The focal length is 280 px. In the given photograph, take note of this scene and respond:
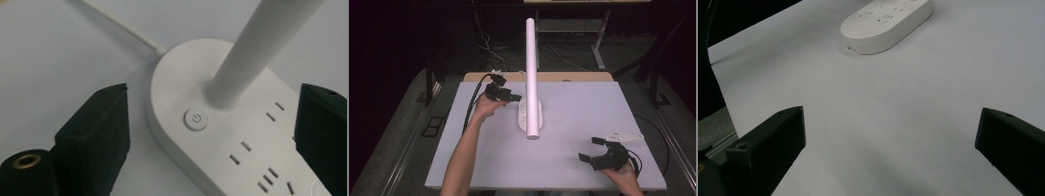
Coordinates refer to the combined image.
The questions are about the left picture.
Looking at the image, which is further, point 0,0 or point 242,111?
point 0,0

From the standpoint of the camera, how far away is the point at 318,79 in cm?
25.9

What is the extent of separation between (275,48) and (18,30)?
202mm

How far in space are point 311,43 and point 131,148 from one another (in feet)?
0.687

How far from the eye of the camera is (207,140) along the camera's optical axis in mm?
184

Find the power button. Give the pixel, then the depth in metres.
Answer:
(195, 119), 0.185 metres

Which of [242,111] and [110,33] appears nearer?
[242,111]

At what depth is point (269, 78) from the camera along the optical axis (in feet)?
0.697

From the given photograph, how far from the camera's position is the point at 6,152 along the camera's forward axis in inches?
7.48

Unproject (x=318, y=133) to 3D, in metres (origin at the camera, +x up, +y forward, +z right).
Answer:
(-0.011, 0.087, 0.047)

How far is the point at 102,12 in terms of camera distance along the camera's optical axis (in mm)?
237

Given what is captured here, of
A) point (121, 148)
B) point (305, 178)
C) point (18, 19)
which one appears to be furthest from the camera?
point (18, 19)

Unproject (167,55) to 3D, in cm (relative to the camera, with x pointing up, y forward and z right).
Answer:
(3.1, 20.4, -0.4)

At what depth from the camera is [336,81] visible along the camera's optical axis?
262 mm

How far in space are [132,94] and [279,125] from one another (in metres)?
0.113

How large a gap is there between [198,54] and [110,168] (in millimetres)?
141

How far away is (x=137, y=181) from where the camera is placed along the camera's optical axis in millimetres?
194

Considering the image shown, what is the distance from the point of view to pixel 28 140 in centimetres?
19.5
